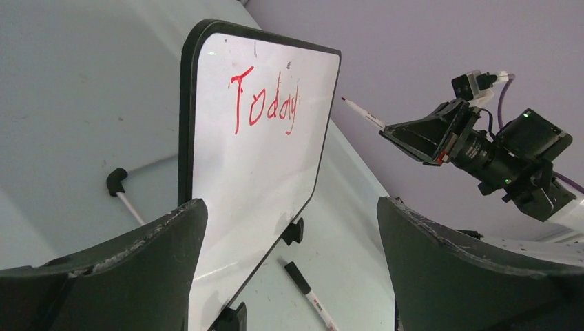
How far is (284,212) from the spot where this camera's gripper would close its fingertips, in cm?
19.1

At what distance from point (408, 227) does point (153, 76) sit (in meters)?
0.356

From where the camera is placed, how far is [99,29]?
33.5cm

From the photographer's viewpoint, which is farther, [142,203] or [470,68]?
[470,68]

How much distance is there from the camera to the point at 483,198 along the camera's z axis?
0.806m

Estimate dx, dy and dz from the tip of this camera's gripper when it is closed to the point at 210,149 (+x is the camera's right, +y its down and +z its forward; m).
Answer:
(-0.042, -0.028, 0.004)

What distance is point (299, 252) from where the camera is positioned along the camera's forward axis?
38.7 centimetres

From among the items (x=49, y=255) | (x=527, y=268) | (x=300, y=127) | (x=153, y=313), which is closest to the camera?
(x=527, y=268)

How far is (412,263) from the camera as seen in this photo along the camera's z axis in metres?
0.103

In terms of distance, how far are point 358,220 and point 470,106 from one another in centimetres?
27.8

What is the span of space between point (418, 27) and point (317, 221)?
565mm

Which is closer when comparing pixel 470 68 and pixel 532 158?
pixel 532 158

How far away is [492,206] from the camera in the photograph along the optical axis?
0.804 metres

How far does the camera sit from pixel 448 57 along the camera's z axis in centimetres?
72.0

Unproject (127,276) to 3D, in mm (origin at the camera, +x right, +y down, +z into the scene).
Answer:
(-44, 29, 78)

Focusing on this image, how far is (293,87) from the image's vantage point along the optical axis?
0.804 feet

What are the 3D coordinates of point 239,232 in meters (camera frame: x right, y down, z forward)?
(-0.042, 0.051, 0.228)

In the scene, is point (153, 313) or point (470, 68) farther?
point (470, 68)

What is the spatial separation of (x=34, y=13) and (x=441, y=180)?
0.877 metres

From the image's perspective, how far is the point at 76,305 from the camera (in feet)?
0.198

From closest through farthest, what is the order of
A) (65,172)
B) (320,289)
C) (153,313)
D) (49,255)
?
(153,313) < (49,255) < (65,172) < (320,289)

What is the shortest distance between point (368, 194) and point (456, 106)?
0.334 meters

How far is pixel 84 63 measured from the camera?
0.293 m

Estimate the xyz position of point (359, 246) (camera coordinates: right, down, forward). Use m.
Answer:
(0.117, 0.143, 0.527)

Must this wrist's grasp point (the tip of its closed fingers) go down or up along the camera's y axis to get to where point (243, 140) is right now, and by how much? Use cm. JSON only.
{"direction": "up", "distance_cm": 3.5}

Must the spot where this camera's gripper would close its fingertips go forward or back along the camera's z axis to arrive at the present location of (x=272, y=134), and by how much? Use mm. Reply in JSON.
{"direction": "forward", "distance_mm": 83}

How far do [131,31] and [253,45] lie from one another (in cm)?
30.0
